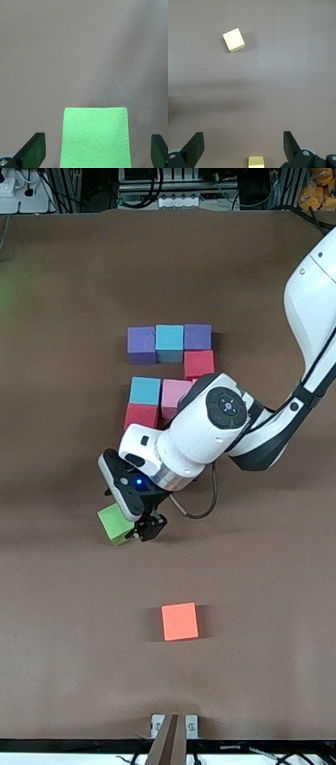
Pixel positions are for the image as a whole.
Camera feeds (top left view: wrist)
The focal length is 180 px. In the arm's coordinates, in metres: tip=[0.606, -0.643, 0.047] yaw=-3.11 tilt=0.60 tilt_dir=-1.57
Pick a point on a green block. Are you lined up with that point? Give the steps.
Green block: at (95, 143)
Going straight down, the gripper lands at: (98, 143)
Error right in the image ≈ -0.002 m
Error up in the image ≈ -0.001 m
Image right, in the arm's axes = (cos(yaw), sin(yaw)) = (cos(-3.11), sin(-3.11)) = (-1.000, -0.032)
Image up, in the arm's axes = (-sin(yaw), cos(yaw)) = (0.032, -1.000)
Move = error right × image right + error up × image up = -0.002 × (-1.000, -0.032) + (-0.001) × (0.032, -1.000) = (0.002, 0.001) m
Target = tip + move = (0.606, -0.643) + (0.002, 0.001) = (0.608, -0.642) m
Length of the move = √(0.002² + 0.001²) = 0.002 m
Lined up (within 0.02 m)? 0.002 < 0.02, so yes
